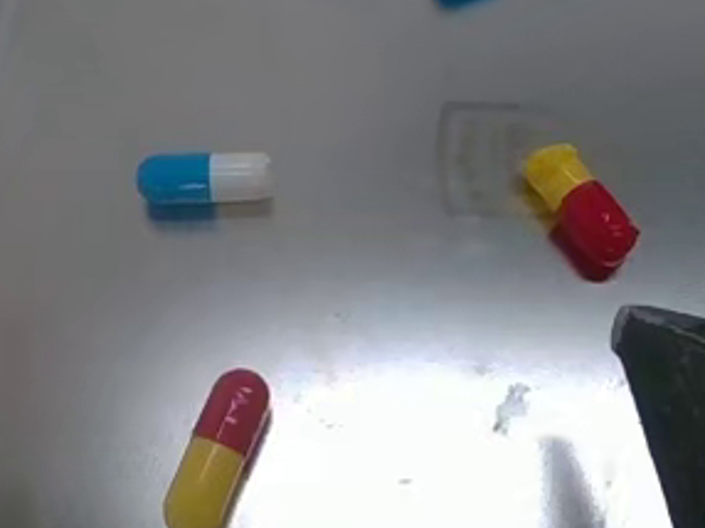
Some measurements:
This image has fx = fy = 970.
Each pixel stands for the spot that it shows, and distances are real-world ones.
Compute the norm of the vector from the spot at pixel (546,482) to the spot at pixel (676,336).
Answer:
Roughly 33 millimeters in a straight line.
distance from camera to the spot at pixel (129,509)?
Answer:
About 121 millimeters.
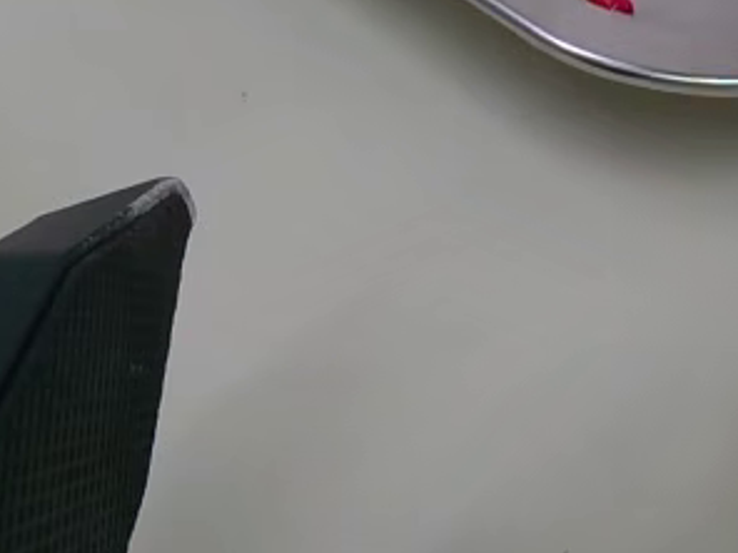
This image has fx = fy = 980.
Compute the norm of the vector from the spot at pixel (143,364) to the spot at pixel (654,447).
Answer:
Roughly 76 millimeters in a straight line.
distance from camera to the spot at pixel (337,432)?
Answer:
About 145 millimeters.
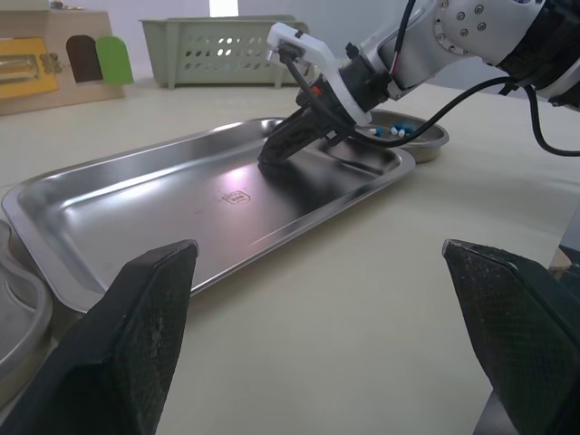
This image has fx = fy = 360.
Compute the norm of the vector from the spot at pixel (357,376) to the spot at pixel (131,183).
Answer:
Roughly 275 millimeters in a straight line.
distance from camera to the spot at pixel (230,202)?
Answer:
About 315 millimeters.
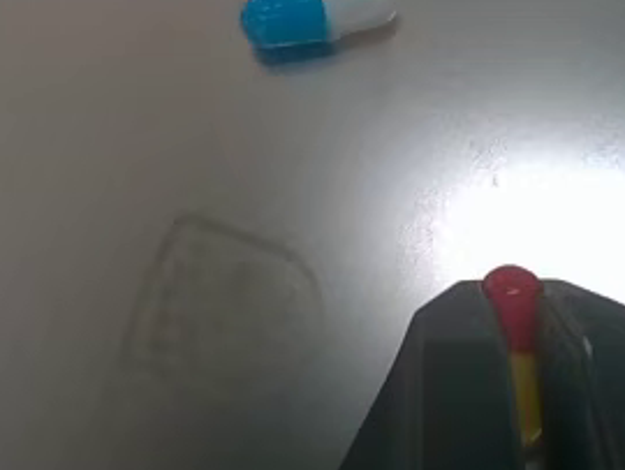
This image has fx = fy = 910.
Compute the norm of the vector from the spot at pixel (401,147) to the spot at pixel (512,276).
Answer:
Roughly 23 millimeters in a straight line.
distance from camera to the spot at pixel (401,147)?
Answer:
About 119 millimeters.
